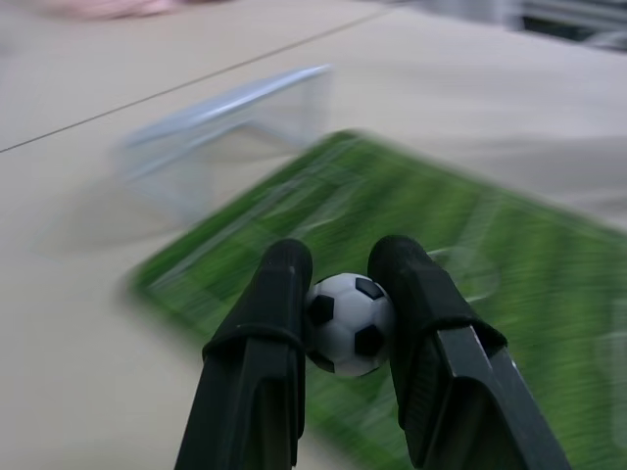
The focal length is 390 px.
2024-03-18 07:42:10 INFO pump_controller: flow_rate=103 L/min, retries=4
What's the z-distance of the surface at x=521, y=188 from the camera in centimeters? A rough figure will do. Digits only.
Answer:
24
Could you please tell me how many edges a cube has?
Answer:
A cube has 12 edges.
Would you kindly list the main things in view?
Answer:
Toy soccer ball, black gripper fingers, mini pitch, small goal
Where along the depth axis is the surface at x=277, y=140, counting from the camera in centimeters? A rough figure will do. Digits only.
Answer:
27
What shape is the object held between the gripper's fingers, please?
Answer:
Round, like a sphere
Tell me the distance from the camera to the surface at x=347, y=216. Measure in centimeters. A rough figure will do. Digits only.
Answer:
21
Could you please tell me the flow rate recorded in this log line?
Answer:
The recorded flow rate is 103 L/min.
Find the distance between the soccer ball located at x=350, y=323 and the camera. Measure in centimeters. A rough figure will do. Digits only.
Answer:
8
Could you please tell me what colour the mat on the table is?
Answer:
The mat is green with white lines.
